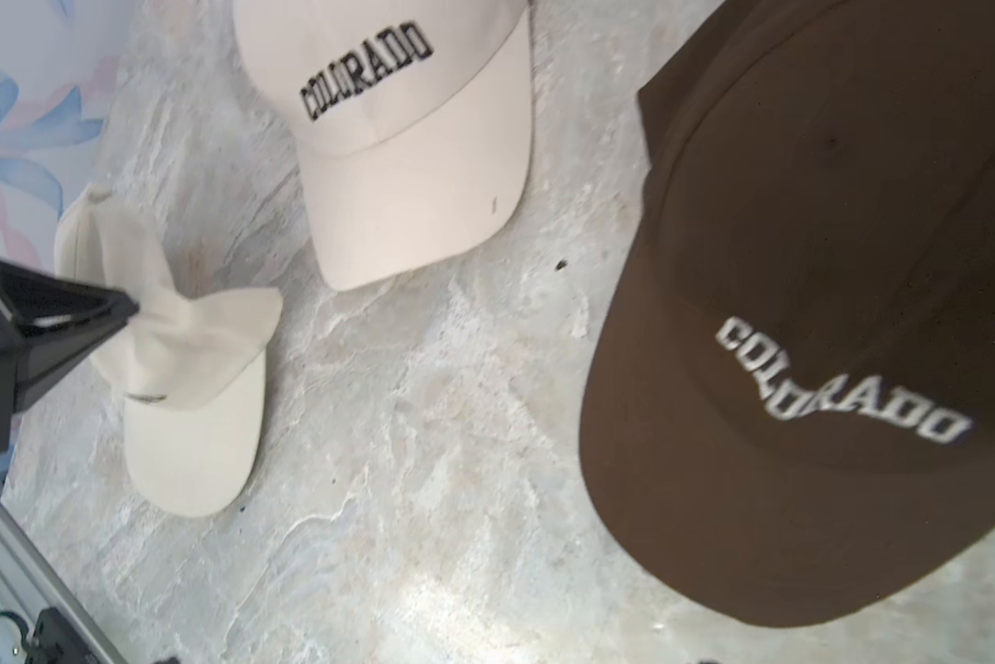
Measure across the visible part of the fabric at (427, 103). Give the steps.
True size ≈ 16.0 cm
Edge pixels: (270, 103), (531, 103)
Apparent size = 531 - 270 = 261 px
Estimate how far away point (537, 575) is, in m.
0.287
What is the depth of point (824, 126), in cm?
12.9
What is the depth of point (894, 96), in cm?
11.9
